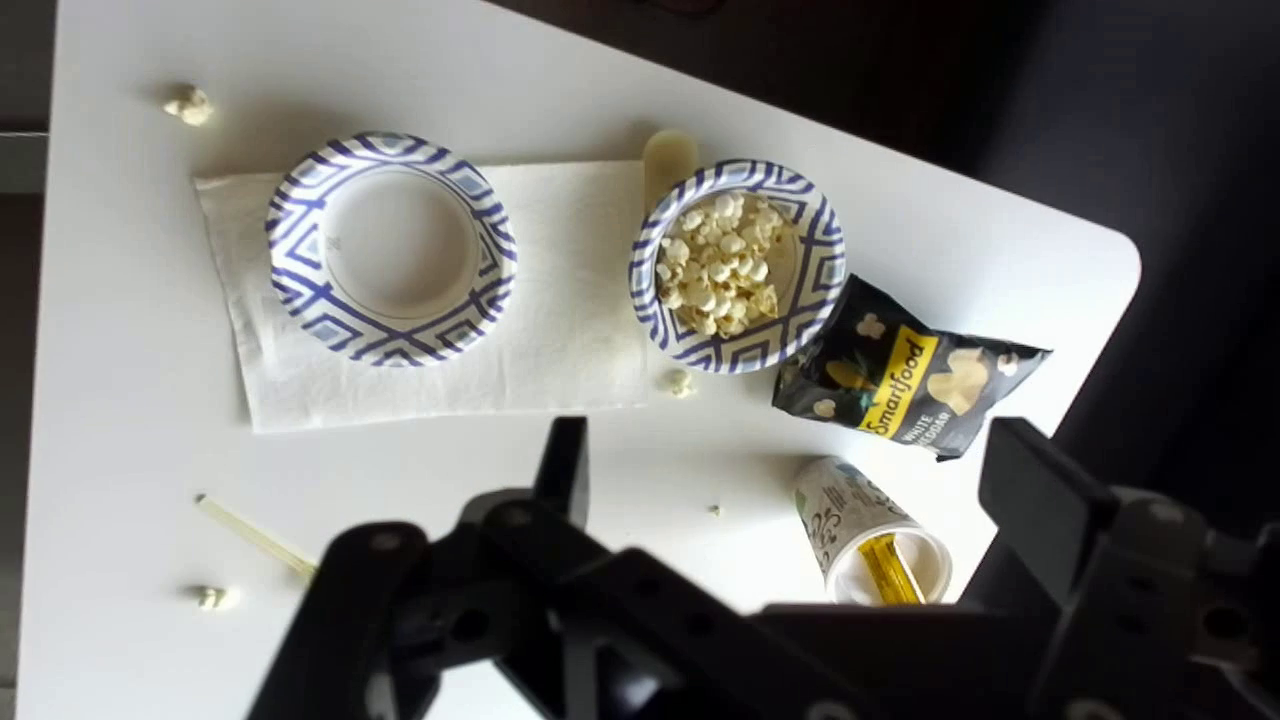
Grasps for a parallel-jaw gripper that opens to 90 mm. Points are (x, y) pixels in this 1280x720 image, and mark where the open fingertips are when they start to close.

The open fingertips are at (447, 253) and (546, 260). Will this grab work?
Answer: Yes

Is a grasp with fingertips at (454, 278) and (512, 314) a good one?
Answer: Yes

